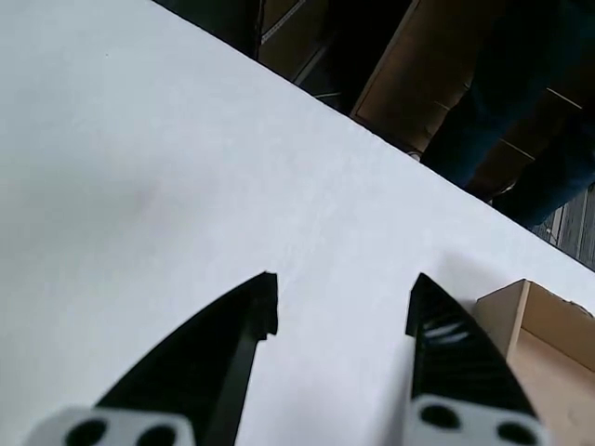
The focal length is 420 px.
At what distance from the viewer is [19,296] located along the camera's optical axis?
0.819 ft

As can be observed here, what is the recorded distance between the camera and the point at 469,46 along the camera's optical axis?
3.461 feet

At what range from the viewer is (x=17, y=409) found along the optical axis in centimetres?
22.4

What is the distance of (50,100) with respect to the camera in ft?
1.046

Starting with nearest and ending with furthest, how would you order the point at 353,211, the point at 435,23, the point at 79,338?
the point at 79,338 → the point at 353,211 → the point at 435,23

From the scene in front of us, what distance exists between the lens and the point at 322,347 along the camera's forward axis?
28.4 centimetres

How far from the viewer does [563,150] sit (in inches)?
39.58

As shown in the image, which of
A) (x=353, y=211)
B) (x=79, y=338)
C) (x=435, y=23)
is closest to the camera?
(x=79, y=338)

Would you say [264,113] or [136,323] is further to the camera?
[264,113]

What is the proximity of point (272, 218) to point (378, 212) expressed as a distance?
0.092 m

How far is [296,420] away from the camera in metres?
0.258

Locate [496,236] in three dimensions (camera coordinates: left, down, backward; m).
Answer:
(-0.176, 0.010, -0.373)

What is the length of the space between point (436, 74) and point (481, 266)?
0.938 metres

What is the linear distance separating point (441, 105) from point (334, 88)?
395mm

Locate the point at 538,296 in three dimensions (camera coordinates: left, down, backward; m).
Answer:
(-0.171, 0.051, -0.299)

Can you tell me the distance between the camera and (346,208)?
0.345 metres

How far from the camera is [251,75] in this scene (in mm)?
386

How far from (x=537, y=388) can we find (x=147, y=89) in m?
0.384

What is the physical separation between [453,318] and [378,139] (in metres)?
0.301

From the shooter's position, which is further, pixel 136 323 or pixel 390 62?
pixel 390 62

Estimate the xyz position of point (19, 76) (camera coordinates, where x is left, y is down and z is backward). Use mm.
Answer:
(212, -114, -322)

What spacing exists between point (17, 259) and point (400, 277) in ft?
0.857

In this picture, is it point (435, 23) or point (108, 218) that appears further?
point (435, 23)
